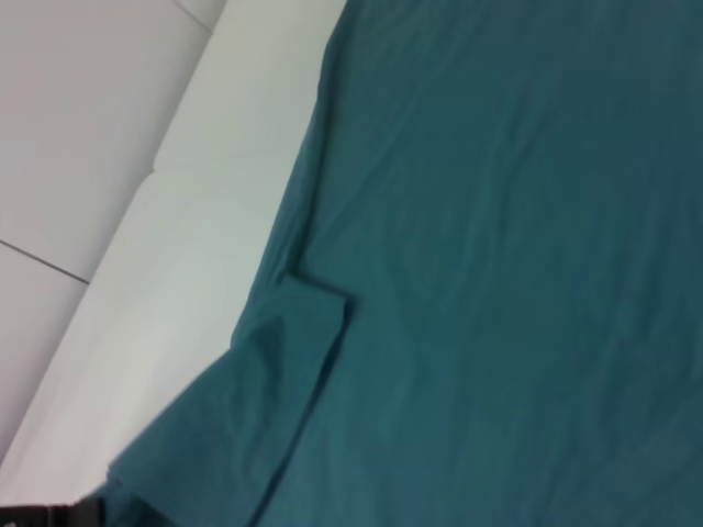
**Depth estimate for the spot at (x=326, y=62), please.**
About 64 centimetres.

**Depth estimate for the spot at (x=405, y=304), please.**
About 42 centimetres.

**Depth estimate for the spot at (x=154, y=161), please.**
About 86 centimetres.

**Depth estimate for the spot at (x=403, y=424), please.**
About 38 centimetres.

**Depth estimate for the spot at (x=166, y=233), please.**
About 73 centimetres.

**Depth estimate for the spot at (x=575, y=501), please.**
About 30 centimetres.

